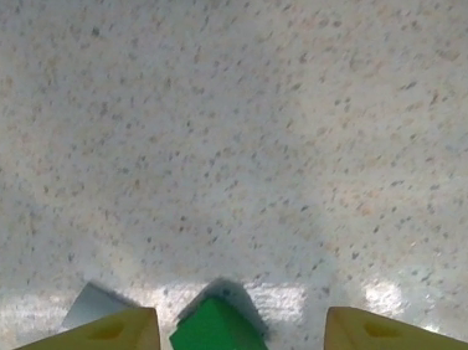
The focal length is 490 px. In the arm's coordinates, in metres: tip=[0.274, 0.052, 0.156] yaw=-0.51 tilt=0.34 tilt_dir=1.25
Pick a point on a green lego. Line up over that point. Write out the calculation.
Green lego: pixel (217, 344)
Where the gripper would land: (258, 184)
Error right in the picture ~ -0.020 m
Error up in the picture ~ -0.072 m
Picture right, in the arm's axes = (cos(yaw), sin(yaw)) = (cos(-0.51), sin(-0.51)) = (0.873, -0.488)
Picture up, in the arm's axes = (-sin(yaw), cos(yaw)) = (0.488, 0.873)
Move = error right * picture right + error up * picture up = -0.020 * (0.873, -0.488) + (-0.072) * (0.488, 0.873) = (-0.053, -0.053) m
Goal = tip + move = (0.274, 0.052) + (-0.053, -0.053) = (0.221, -0.001) m
Distance to move = sqrt((-0.053)**2 + (-0.053)**2) = 0.075 m
Lined up to begin with (within 0.02 m)? 0.075 >= 0.02, so no
